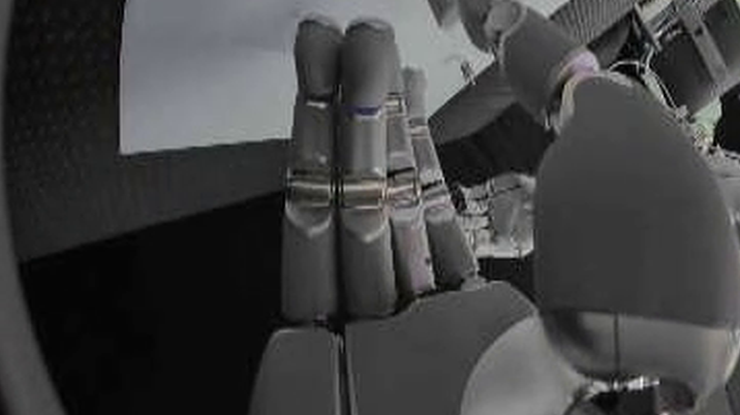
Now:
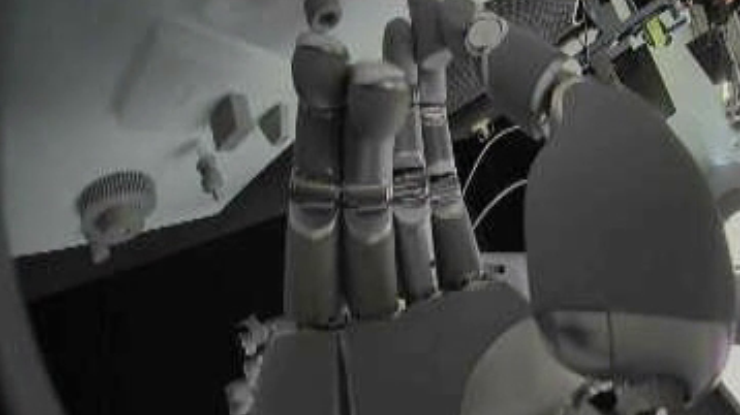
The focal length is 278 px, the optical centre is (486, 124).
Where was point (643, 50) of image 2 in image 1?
[730, 0]
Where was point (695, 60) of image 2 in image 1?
out of view
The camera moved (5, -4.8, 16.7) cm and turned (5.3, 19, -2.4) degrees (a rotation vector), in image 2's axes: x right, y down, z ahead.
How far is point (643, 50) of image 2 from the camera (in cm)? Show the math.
Match in image 1: (730, 0)
Lens distortion: too large to triangulate
Depth by eye ≈ 120.8 cm
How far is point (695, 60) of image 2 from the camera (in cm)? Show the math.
Match in image 1: out of view, so can't triangulate
Depth by eye ≈ 267.5 cm
